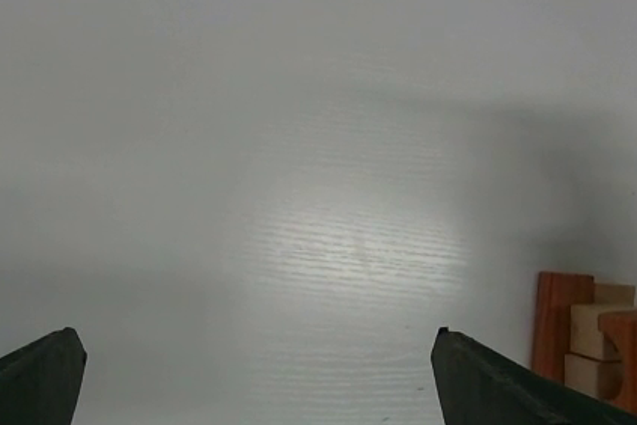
(1) How far is the tan cube at (588, 342) from the end of the gripper fingers?
Solution: 274 mm.
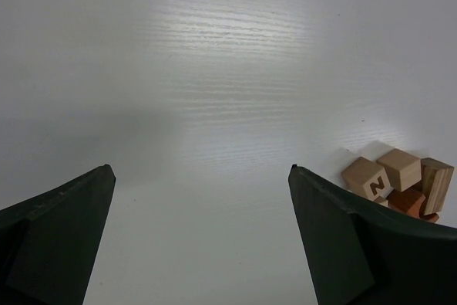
(2) How far is the small tan cube at (365, 177) from the end of the gripper fingers?
Solution: 222 mm.
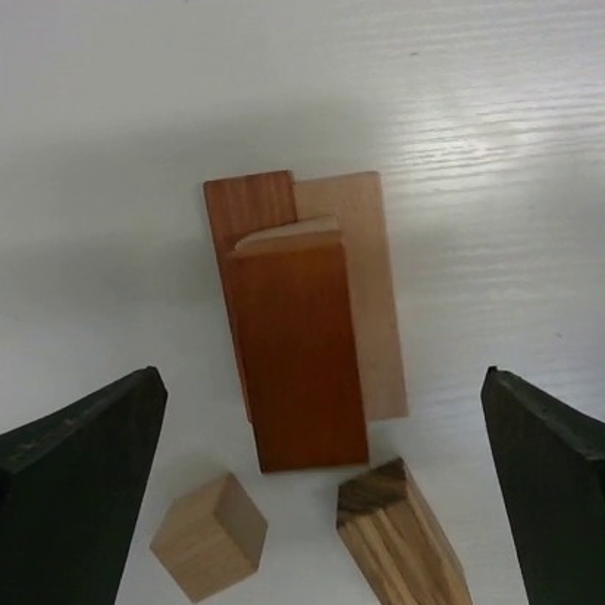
(3) How far is the small tan cube at (209, 544) from the end of the gripper fingers?
Solution: 100 mm.
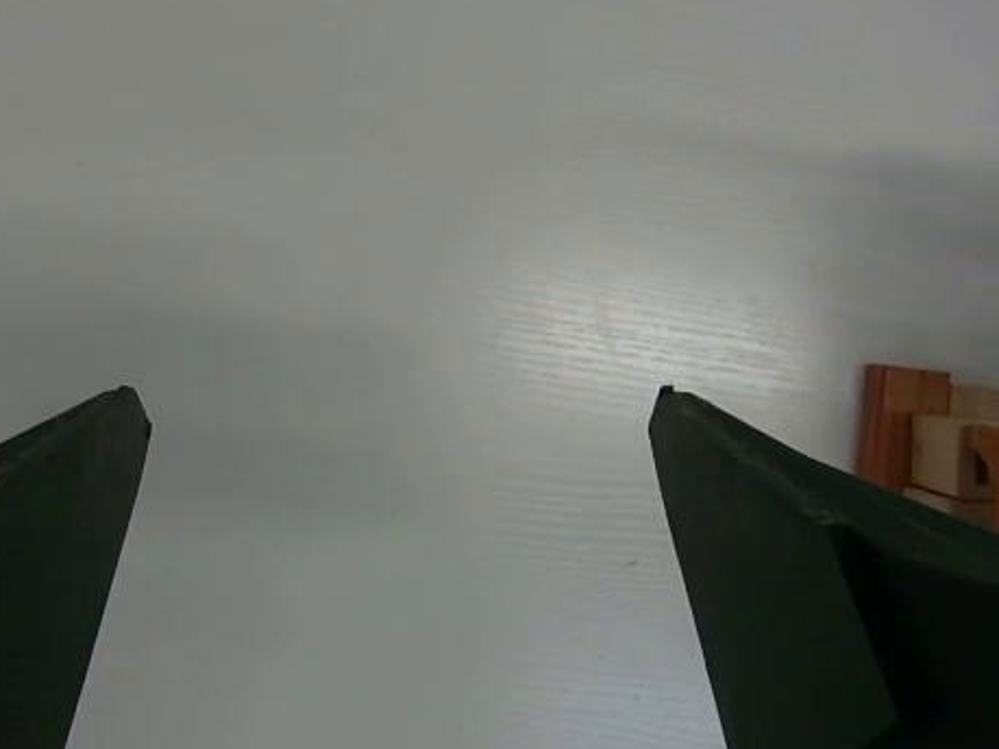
(4) How far is the small tan cube at (950, 469) from the end of the gripper fingers?
Solution: 282 mm.
